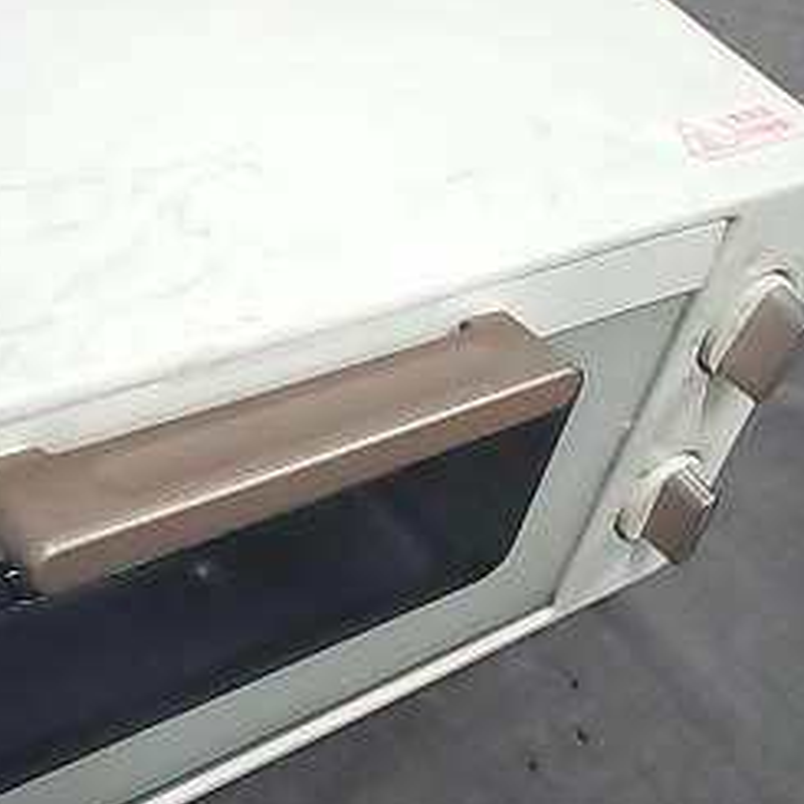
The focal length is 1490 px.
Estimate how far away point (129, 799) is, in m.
0.397
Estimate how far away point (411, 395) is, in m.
0.312
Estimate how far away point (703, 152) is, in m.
0.398
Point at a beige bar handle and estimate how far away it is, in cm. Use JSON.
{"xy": [109, 507], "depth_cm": 26.3}
